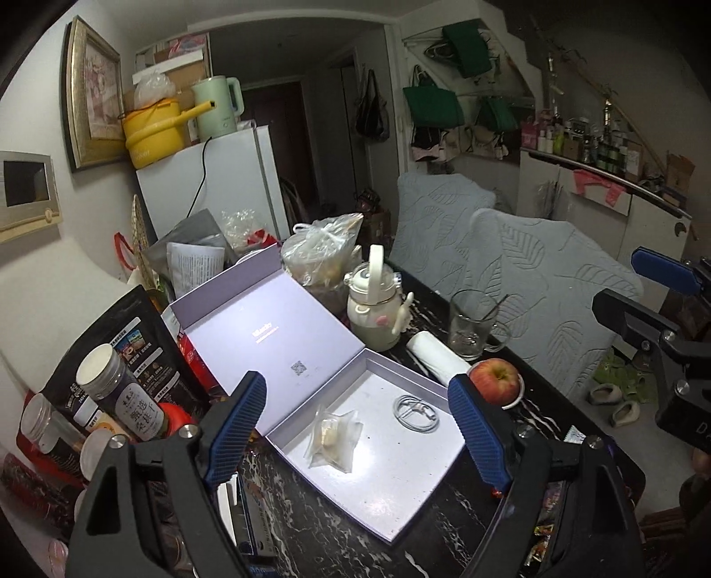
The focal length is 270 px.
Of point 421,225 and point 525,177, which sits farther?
point 525,177

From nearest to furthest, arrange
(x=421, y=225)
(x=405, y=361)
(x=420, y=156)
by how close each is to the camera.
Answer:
(x=405, y=361), (x=421, y=225), (x=420, y=156)

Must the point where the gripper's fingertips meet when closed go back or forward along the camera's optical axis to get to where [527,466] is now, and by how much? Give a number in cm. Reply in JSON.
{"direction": "back", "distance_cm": 7.5}

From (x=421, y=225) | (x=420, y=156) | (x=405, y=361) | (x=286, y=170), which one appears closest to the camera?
(x=405, y=361)

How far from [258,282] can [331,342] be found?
0.588ft

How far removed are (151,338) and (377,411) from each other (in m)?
0.36

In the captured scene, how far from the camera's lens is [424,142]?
1.72 metres

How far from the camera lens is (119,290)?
16.17 inches

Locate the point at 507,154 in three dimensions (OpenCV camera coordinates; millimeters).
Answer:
(1450, -1377, 2017)

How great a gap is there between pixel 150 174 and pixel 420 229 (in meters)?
1.01

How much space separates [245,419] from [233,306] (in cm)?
39.6

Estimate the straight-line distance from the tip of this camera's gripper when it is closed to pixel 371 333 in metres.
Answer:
0.35

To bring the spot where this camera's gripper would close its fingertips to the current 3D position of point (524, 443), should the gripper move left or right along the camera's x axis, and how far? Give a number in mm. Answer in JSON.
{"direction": "right", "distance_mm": 54}

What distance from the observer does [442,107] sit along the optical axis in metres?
1.51

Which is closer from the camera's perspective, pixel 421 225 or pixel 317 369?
pixel 317 369

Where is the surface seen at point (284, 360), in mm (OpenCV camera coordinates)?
(-110, 95, 410)

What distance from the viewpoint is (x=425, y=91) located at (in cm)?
144.3

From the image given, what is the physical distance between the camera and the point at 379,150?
2.13 metres

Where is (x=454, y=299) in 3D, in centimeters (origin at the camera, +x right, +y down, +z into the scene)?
(17.7, -0.2, 45.7)

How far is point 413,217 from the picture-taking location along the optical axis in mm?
993

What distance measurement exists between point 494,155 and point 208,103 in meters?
2.38

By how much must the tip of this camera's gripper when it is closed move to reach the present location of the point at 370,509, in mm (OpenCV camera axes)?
(22, 243, 154)

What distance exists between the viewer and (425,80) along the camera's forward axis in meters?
1.49

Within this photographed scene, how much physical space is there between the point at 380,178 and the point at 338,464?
2421 mm

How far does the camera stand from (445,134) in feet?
5.59

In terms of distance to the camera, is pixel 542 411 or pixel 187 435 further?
pixel 542 411

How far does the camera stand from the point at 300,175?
142.78 inches
